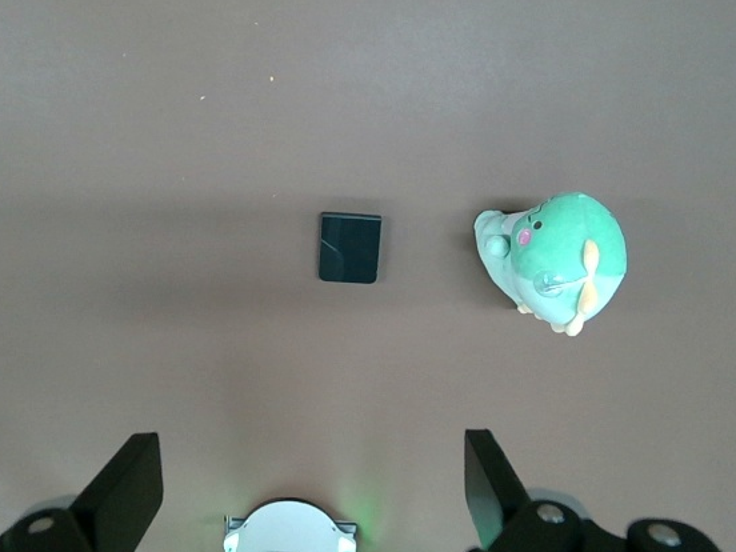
- required lateral move for the toy at (555, 256): right
- gripper approach distance the toy at (555, 256) (cm): 29.6
